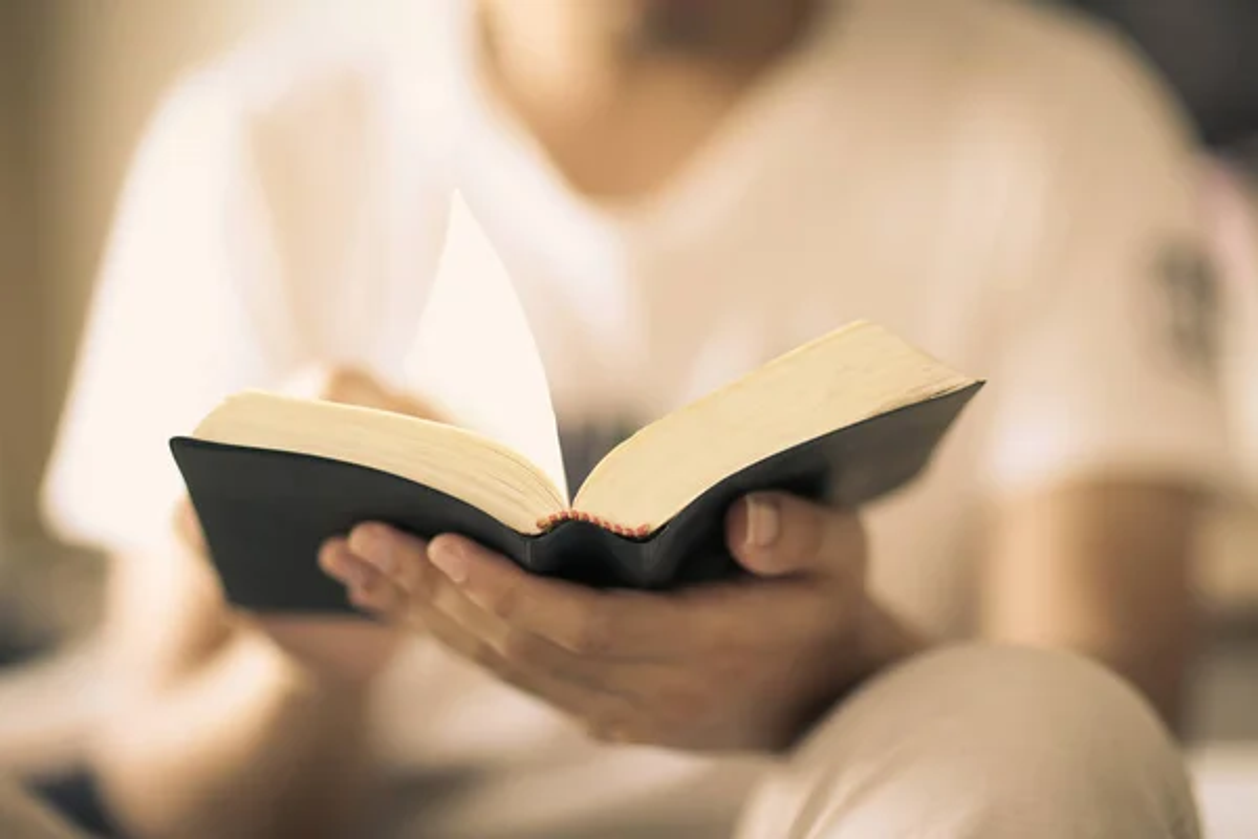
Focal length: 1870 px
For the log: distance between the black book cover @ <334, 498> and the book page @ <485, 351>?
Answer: 2.3 inches.
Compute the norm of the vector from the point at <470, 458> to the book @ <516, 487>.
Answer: 0.6 inches.
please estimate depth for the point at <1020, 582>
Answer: 30.4 inches.
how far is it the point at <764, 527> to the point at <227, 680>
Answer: 12.4 inches.
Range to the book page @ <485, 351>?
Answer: 20.9 inches.
